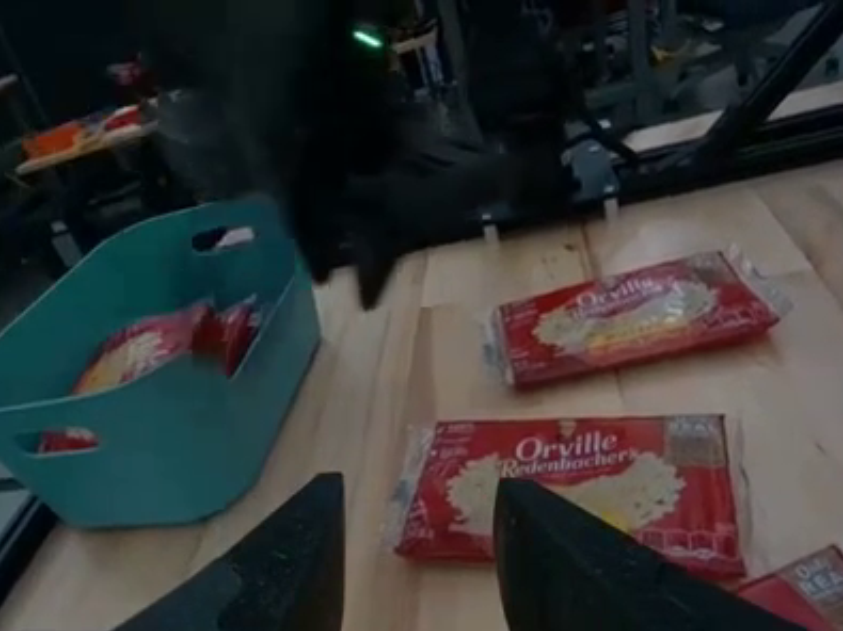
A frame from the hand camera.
Input: To move the red popcorn bag at 688,305 away from the middle of the image, do I slide it left or right? Return JSON.
Output: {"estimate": "right"}
Input: Suppose the red popcorn bag at 688,305 gets flicked horizontally so it leaves the picture as soon as possible. Does it go right or left? Return JSON.
Output: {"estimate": "right"}
Input: Tapping the basket at 184,425 on its left edge sends it which way, toward the centre or away from the centre of the image? Return JSON.
Output: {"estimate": "toward the centre"}
